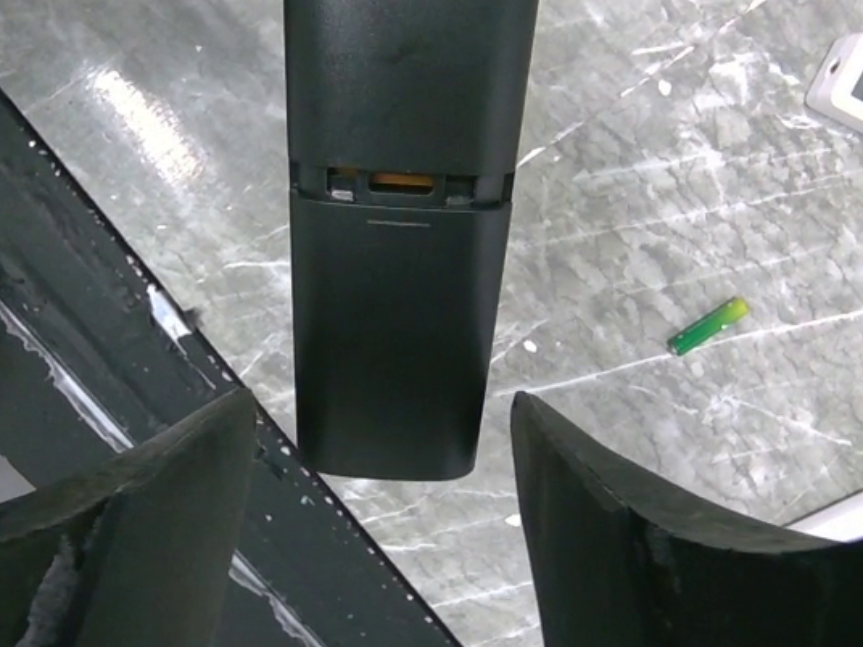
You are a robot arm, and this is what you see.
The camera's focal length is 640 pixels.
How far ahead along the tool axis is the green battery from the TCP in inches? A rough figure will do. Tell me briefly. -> 6 in from the fingertips.
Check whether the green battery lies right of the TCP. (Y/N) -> Y.
